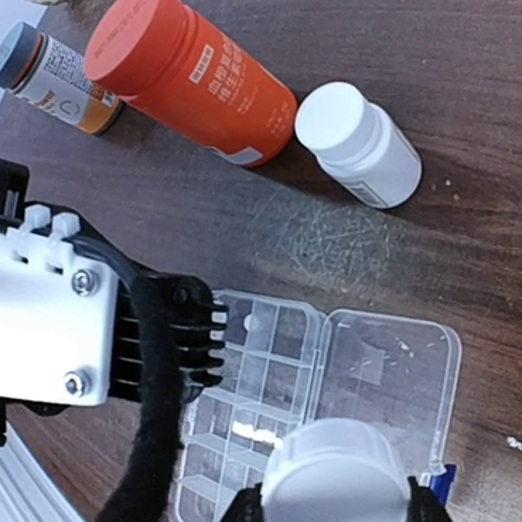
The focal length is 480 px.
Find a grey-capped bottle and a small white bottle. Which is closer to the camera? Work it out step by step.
Grey-capped bottle: pixel (47, 72), depth ≈ 29.3 cm
Small white bottle: pixel (357, 145), depth ≈ 16.9 cm
Compare the depths: 16.9 < 29.3
Closer: small white bottle
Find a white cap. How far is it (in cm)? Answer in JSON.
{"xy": [335, 493], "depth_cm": 8.0}
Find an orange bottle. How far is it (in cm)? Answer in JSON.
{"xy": [187, 72], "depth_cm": 18.9}
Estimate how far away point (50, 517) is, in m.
0.292
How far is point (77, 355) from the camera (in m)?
0.107
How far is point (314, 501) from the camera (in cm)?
8.0
